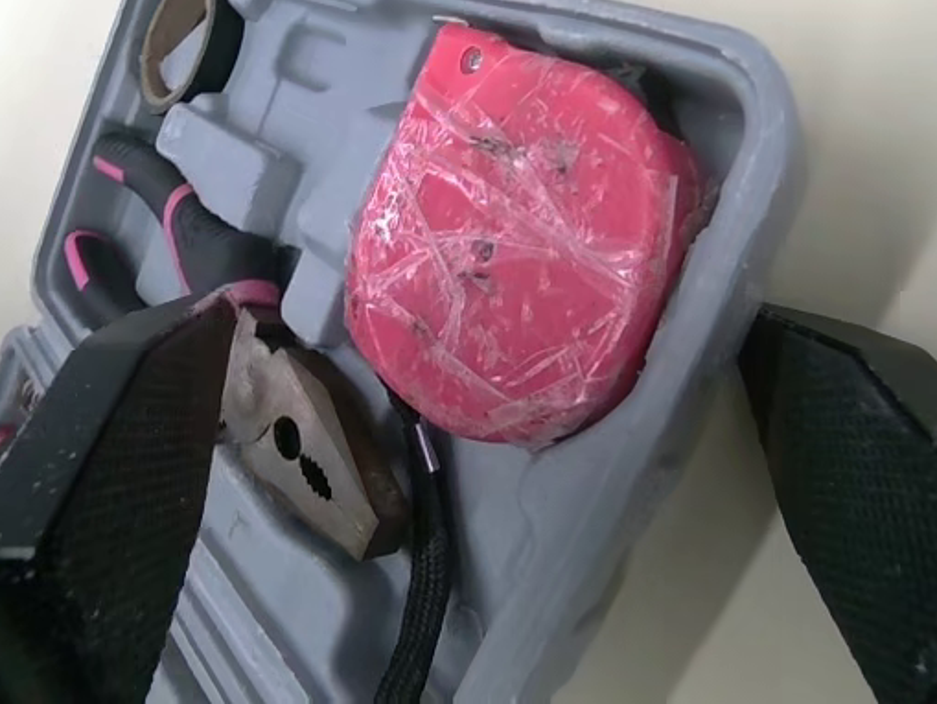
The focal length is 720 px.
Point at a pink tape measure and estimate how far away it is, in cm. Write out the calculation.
Location: (520, 253)
Edges: (443, 428), (590, 68)
Span in the image = √((590 - 443)² + (428 - 68)²) = 389 px
Real span ≈ 5.1 cm
Distance from the camera = focal length × real span / span in the image = 720 × 5.1 / 389 = 9.4 cm
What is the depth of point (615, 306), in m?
0.08
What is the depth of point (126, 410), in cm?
6.6
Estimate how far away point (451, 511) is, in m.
0.11
